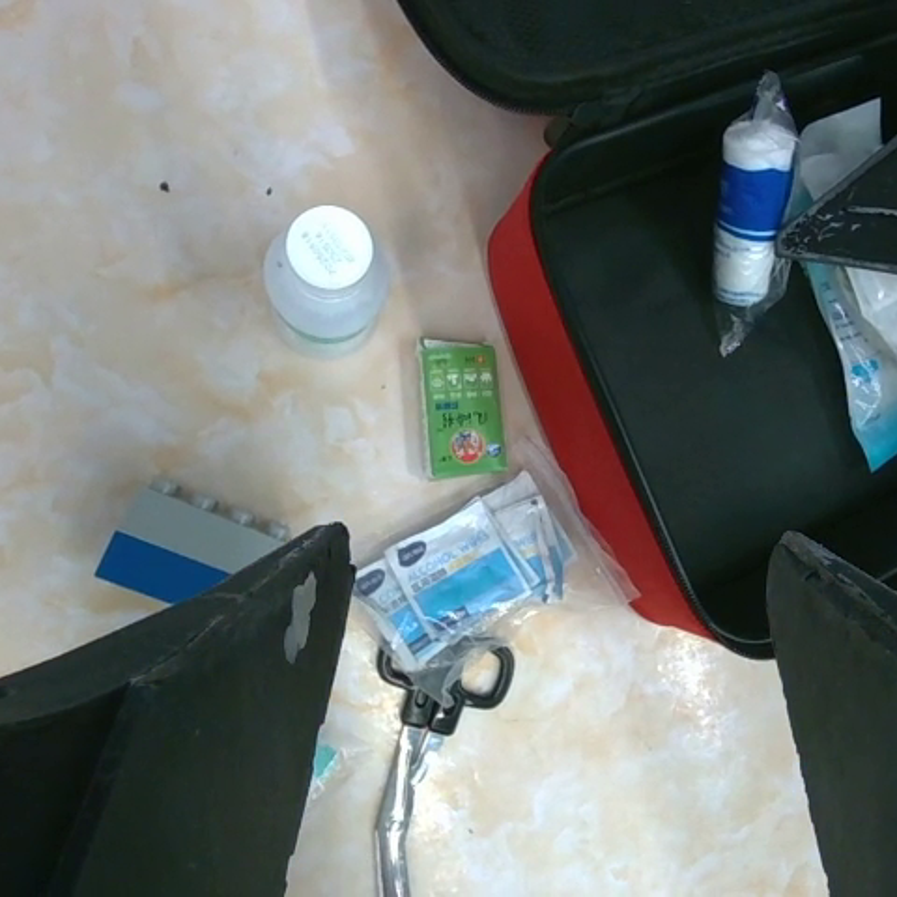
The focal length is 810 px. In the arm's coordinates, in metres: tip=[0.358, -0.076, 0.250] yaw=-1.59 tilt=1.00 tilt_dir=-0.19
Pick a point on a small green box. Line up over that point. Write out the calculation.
Small green box: at (464, 425)
Spot straight below the gripper: (420, 541)
Gap right in the picture ≈ 0.017 m
Gap up in the picture ≈ 0.052 m
Picture right, in the arm's axes = (cos(yaw), sin(yaw)) = (cos(-1.59), sin(-1.59)) = (-0.019, -1.000)
Picture up, in the arm's axes = (-sin(yaw), cos(yaw)) = (1.000, -0.019)
Move = gap right × picture right + gap up × picture up = 0.017 × (-0.019, -1.000) + 0.052 × (1.000, -0.019) = (0.052, -0.018) m
New position = tip + move = (0.358, -0.076) + (0.052, -0.018) = (0.410, -0.094) m
Length of the move = √(0.052² + (-0.018)²) = 0.055 m
Already lined up (within 0.02 m)? 0.055 ≥ 0.02, so no
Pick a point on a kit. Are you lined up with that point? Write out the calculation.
Kit: at (705, 449)
Spot straight below the gripper: (420, 541)
Gap right in the picture ≈ 0.141 m
Gap up in the picture ≈ 0.047 m
Picture right, in the arm's axes = (cos(yaw), sin(yaw)) = (cos(-1.59), sin(-1.59)) = (-0.019, -1.000)
Picture up, in the arm's axes = (-sin(yaw), cos(yaw)) = (1.000, -0.019)
Move = gap right × picture right + gap up × picture up = 0.141 × (-0.019, -1.000) + 0.047 × (1.000, -0.019) = (0.044, -0.142) m
New position = tip + move = (0.358, -0.076) + (0.044, -0.142) = (0.402, -0.218) m
Length of the move = √(0.044² + (-0.142)²) = 0.149 m
Lined up (within 0.02 m)? 0.149 ≥ 0.02, so no
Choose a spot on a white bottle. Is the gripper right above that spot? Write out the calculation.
White bottle: at (326, 271)
Spot straight below the gripper: (420, 541)
Gap right in the picture ≈ -0.044 m
Gap up in the picture ≈ 0.090 m
Picture right, in the arm's axes = (cos(yaw), sin(yaw)) = (cos(-1.59), sin(-1.59)) = (-0.019, -1.000)
Picture up, in the arm's axes = (-sin(yaw), cos(yaw)) = (1.000, -0.019)
Move = gap right × picture right + gap up × picture up = -0.044 × (-0.019, -1.000) + 0.090 × (1.000, -0.019) = (0.091, 0.042) m
New position = tip + move = (0.358, -0.076) + (0.091, 0.042) = (0.449, -0.034) m
Length of the move = √(0.091² + 0.042²) = 0.100 m
Lined up (within 0.02 m)? 0.100 ≥ 0.02, so no
